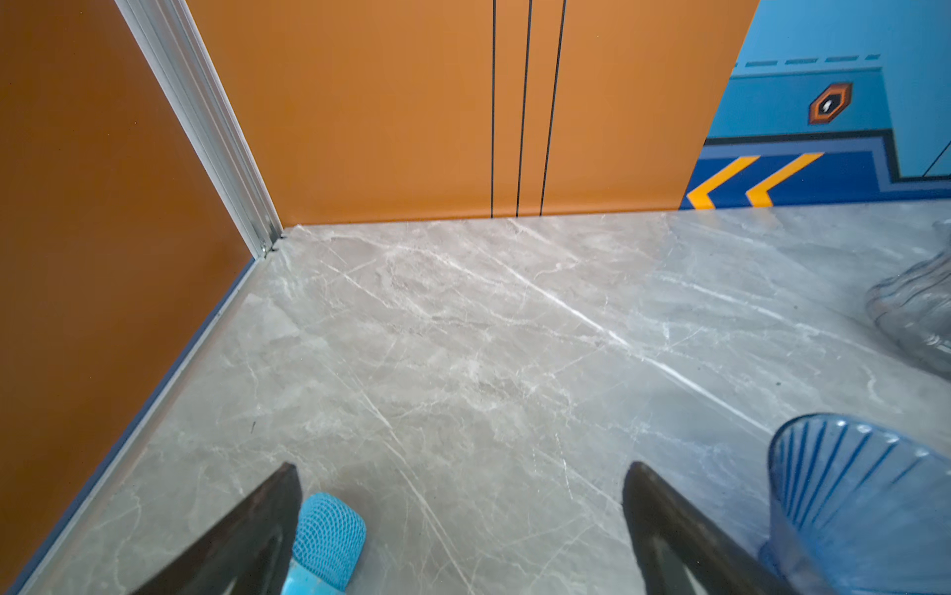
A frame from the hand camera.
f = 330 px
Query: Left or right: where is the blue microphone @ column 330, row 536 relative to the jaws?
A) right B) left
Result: B
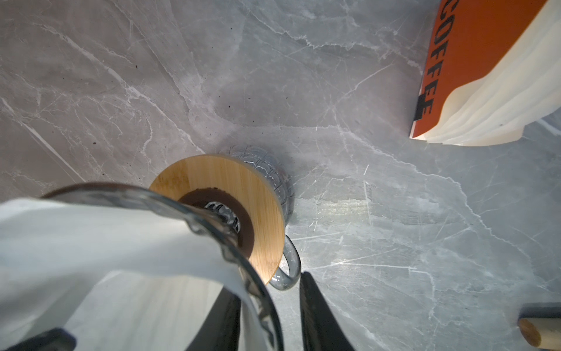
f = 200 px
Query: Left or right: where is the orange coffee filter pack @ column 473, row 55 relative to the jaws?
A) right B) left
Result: A
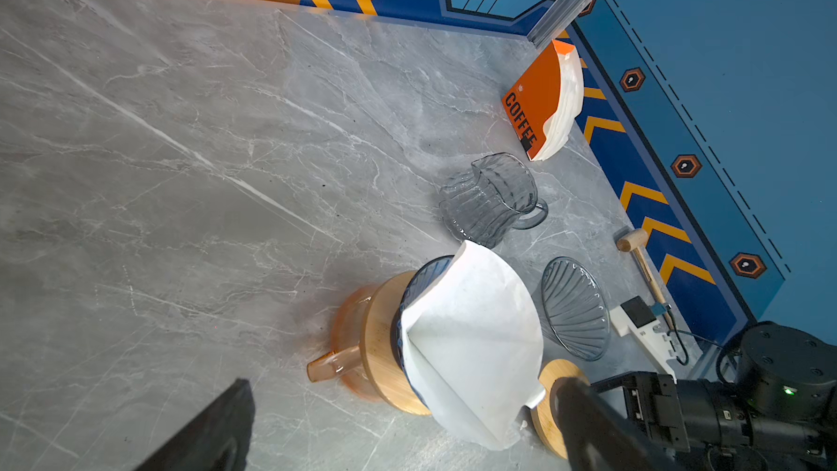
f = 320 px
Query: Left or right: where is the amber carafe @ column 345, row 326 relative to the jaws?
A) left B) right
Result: A
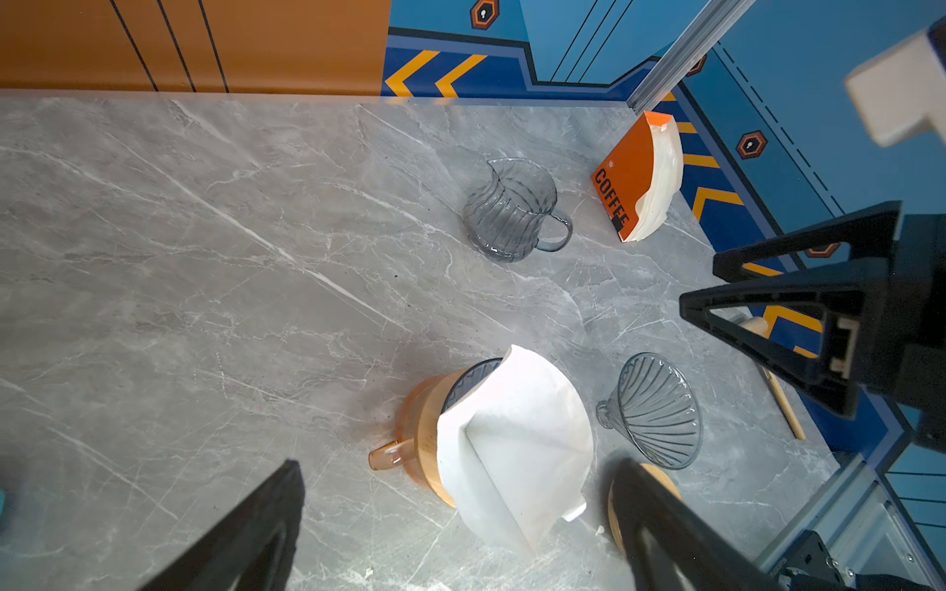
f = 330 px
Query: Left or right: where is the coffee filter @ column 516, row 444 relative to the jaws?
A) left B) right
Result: B
